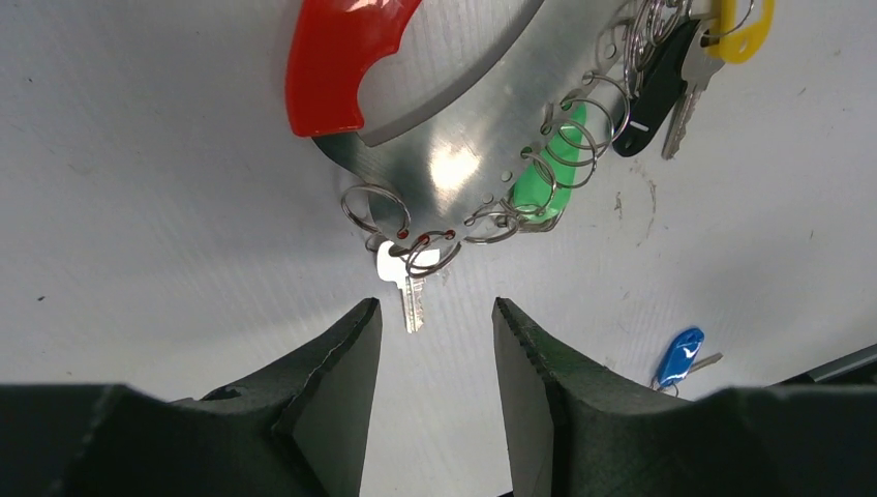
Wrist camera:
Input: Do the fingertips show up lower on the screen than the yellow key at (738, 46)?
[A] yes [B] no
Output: A
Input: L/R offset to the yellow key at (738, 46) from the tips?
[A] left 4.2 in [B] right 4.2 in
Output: B
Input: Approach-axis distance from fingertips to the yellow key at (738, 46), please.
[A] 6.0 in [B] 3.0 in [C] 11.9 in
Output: B
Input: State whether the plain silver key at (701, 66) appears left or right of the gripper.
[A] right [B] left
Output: A
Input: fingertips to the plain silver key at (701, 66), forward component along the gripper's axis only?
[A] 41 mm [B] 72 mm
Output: B
